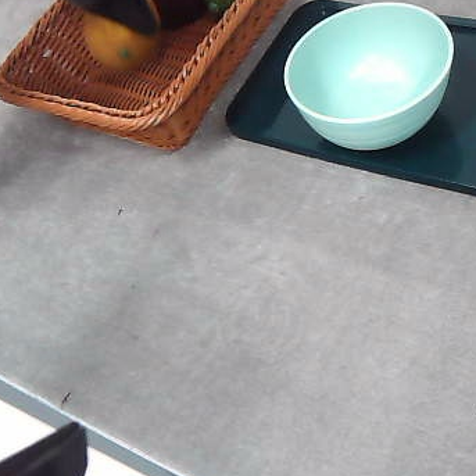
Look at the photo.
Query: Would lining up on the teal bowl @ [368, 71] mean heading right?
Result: yep
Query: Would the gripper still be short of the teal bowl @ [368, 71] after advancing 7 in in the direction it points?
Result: yep
